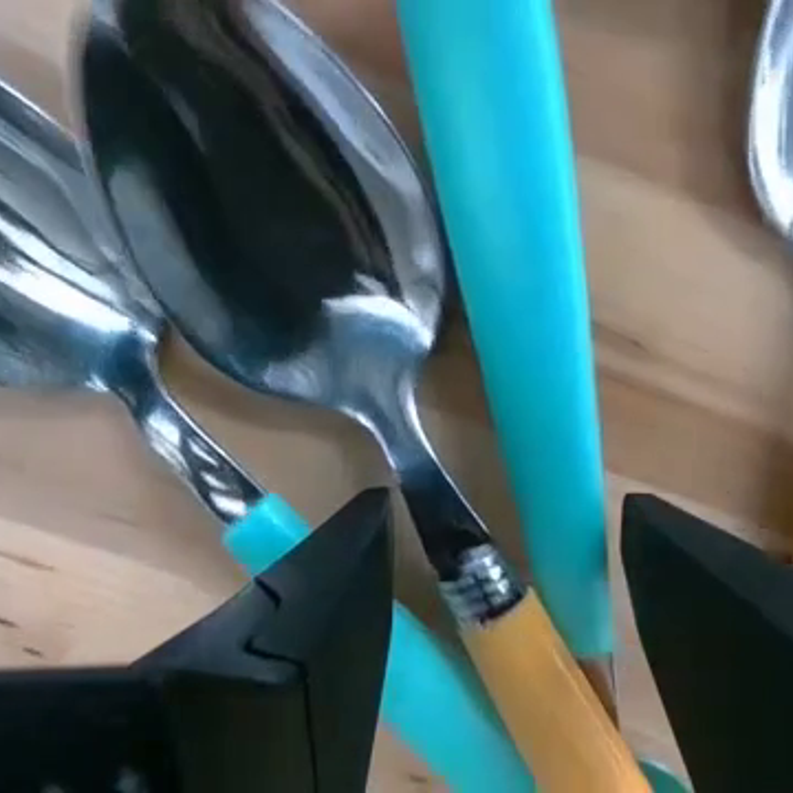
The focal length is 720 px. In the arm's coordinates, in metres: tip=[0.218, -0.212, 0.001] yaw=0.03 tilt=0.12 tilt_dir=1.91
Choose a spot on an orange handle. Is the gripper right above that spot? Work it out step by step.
Orange handle: pixel (580, 758)
Spot straight below the gripper: (528, 516)
Gap right in the picture ~ 0.007 m
Gap up in the picture ~ -0.029 m
Picture right, in the arm's axes = (cos(yaw), sin(yaw)) = (cos(0.03), sin(0.03)) = (1.000, 0.030)
Picture up, in the arm's axes = (-sin(yaw), cos(yaw)) = (-0.030, 1.000)
Move = gap right * picture right + gap up * picture up = 0.007 * (1.000, 0.030) + (-0.029) * (-0.030, 1.000) = (0.008, -0.029) m
Goal = tip + move = (0.218, -0.212) + (0.008, -0.029) = (0.226, -0.241) m
Length of the move = sqrt(0.008**2 + (-0.029)**2) = 0.030 m
Lined up (within 0.02 m)? 0.030 >= 0.02, so no
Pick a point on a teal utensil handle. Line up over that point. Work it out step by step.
Teal utensil handle: pixel (437, 708)
Spot straight below the gripper: (528, 516)
Gap right in the picture ~ -0.014 m
Gap up in the picture ~ -0.026 m
Picture right, in the arm's axes = (cos(yaw), sin(yaw)) = (cos(0.03), sin(0.03)) = (1.000, 0.030)
Picture up, in the arm's axes = (-sin(yaw), cos(yaw)) = (-0.030, 1.000)
Move = gap right * picture right + gap up * picture up = -0.014 * (1.000, 0.030) + (-0.026) * (-0.030, 1.000) = (-0.013, -0.026) m
Goal = tip + move = (0.218, -0.212) + (-0.013, -0.026) = (0.205, -0.238) m
Length of the move = sqrt((-0.013)**2 + (-0.026)**2) = 0.029 m
Lined up before moving (within 0.02 m)? 0.029 >= 0.02, so no
